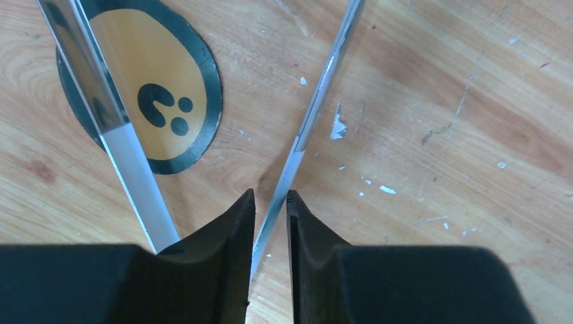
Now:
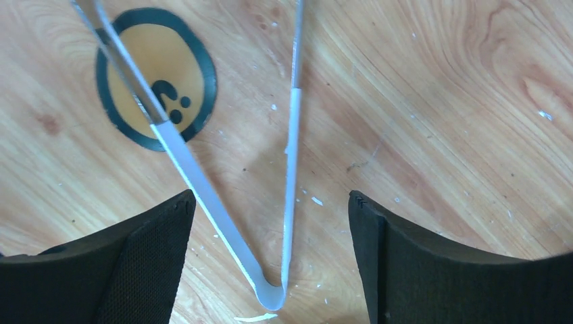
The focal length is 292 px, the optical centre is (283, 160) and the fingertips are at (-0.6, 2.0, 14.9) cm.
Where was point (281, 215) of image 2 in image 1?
[343, 217]
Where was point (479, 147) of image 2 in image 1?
out of view
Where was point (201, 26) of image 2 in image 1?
out of view
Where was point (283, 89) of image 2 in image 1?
[310, 52]
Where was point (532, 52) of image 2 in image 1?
out of view
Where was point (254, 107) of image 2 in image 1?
[276, 88]
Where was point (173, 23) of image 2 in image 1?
[138, 1]
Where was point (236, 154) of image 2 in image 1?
[267, 154]
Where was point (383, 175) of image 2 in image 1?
[476, 136]
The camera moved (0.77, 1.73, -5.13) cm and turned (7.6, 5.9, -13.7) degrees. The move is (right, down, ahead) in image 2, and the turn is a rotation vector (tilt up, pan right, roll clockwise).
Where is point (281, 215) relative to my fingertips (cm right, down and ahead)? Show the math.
Match in image 1: (343, 217)
Lens distortion: small
With the camera's turn undone = (343, 217) rotated by (-7.6, -5.9, 13.7) degrees = (294, 267)
Disparity in y = 267 − 215 = 52 px
Pixels from centre = 267 − 160 = 107 px
Depth = (focal length × move down − pixels from centre × move ahead) / disparity = (292 × 1.73 − 107 × (-5.13)) / 52 = (505.16 − (-548.91)) / 52 = 1054.07 / 52 = 20.3 cm
Right of the camera = (x − centre x) × depth / focal length = (281 − 283) × 20.3 / 292 = -0.1 cm
Down from the camera = (y − centre y) × depth / focal length = (215 − 160) × 20.3 / 292 = 3.8 cm
From the fingertips = (right, down, depth) − fingertips = (-0.1, 3.8, 20.3) − (-0.6, 2.0, 14.9) = (0.5, 1.8, 5.4) cm
If I closed now, would that point be between the fingertips? no
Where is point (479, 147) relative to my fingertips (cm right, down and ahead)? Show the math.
Match in image 1: out of view, so can't triangulate
Estimated depth ≈ 18.6 cm
Right of the camera = (x − centre x) × depth / focal length = (479 − 283) × 18.6 / 292 = 12.5 cm
Down from the camera = (y − centre y) × depth / focal length = (147 − 160) × 18.6 / 292 = -0.8 cm
From the fingertips = (right, down, depth) − fingertips = (12.5, -0.8, 18.6) − (-0.6, 2.0, 14.9) = (13.1, -2.8, 3.7) cm
If I closed now, would that point be between the fingertips? no
